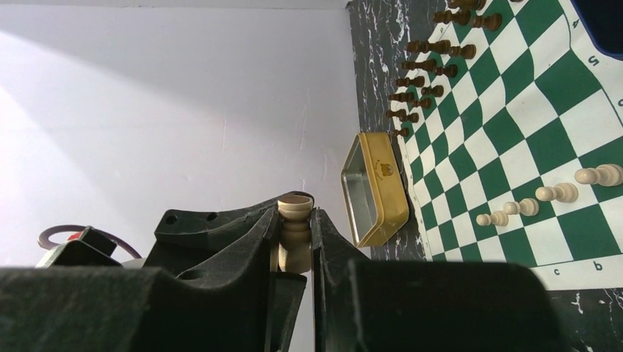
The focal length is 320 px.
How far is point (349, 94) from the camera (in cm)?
81.6
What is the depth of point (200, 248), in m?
0.22
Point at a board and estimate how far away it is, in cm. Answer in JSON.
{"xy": [522, 125], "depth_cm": 29.2}
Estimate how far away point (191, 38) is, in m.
0.77
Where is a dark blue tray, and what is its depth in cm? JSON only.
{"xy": [606, 27], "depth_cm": 17.8}
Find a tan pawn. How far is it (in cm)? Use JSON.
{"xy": [563, 193], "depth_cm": 24.7}
